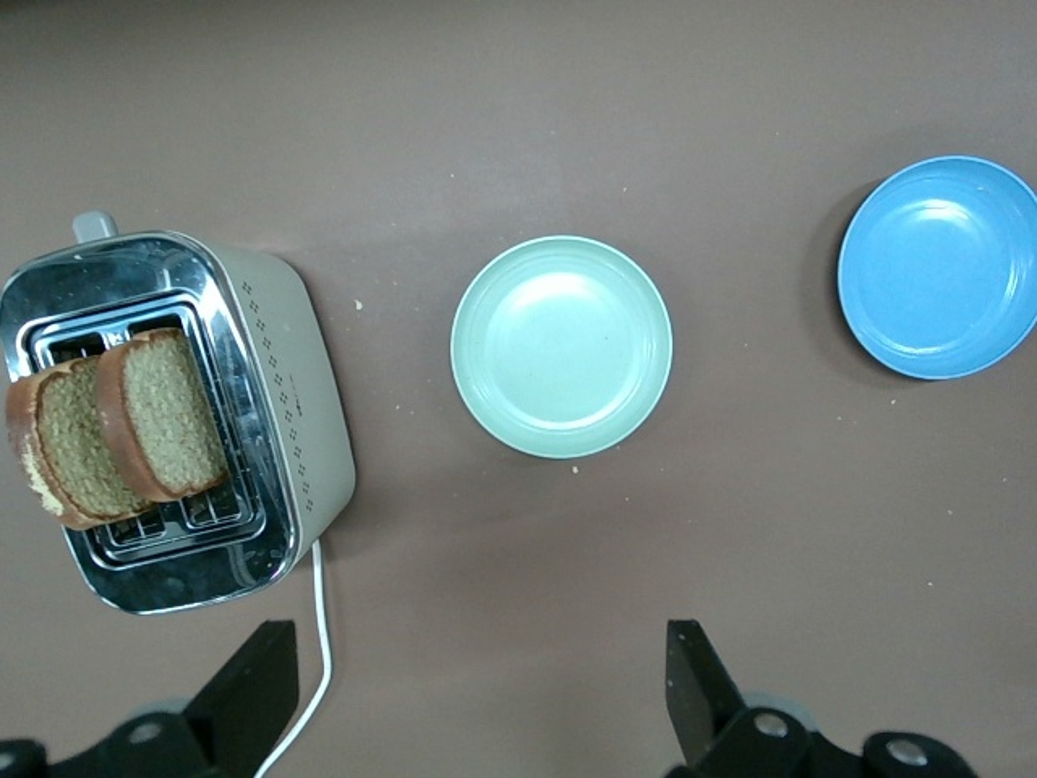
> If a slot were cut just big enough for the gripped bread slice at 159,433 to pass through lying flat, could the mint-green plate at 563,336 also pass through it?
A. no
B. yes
A. no
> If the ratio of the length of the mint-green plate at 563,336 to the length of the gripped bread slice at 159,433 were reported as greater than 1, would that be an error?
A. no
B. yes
A. no
